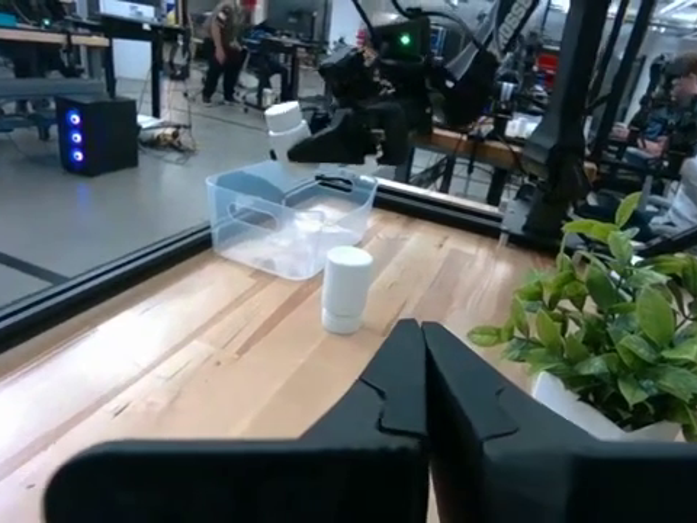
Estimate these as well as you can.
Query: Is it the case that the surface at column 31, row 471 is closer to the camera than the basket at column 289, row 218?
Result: Yes
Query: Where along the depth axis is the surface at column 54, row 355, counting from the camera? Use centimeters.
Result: 36.3
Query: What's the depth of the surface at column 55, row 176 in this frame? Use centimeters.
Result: 347.9
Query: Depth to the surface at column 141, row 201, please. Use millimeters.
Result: 3278
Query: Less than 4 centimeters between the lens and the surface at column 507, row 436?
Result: No
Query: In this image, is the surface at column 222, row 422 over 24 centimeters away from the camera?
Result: Yes
